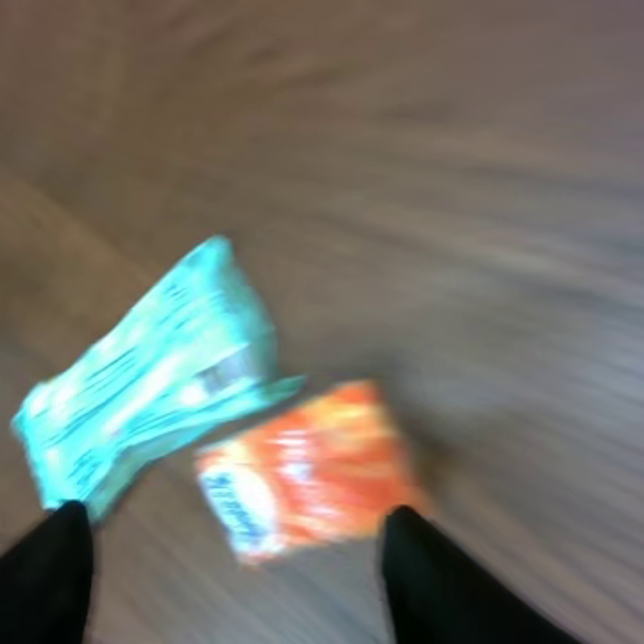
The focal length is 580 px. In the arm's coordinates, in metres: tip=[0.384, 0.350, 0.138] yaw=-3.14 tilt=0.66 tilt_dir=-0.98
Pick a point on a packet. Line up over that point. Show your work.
Packet: at (306, 480)
Spot straight below the gripper: (379, 454)
Offset right in the image ≈ -0.026 m
Offset up in the image ≈ -0.010 m
Image right, in the arm's axes = (cos(yaw), sin(yaw)) = (cos(-3.14), sin(-3.14)) = (-1.000, -0.002)
Image up, in the arm's axes = (-sin(yaw), cos(yaw)) = (0.002, -1.000)
Move = offset right × image right + offset up × image up = -0.026 × (-1.000, -0.002) + (-0.010) × (0.002, -1.000) = (0.026, 0.010) m
Goal = tip + move = (0.384, 0.350) + (0.026, 0.010) = (0.410, 0.360) m
Distance to move = √(0.026² + 0.010²) = 0.028 m
Lined up before the move (within 0.02 m)? 0.028 ≥ 0.02, so no
